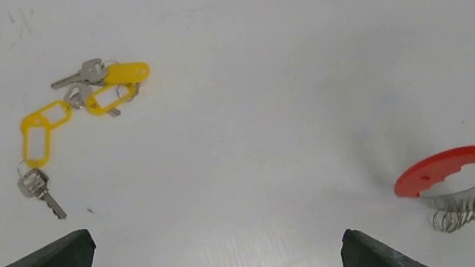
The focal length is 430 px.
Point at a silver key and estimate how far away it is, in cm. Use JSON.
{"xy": [31, 184], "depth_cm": 37.1}
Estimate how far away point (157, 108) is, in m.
0.401
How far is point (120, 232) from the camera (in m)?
0.372
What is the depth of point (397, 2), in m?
0.460
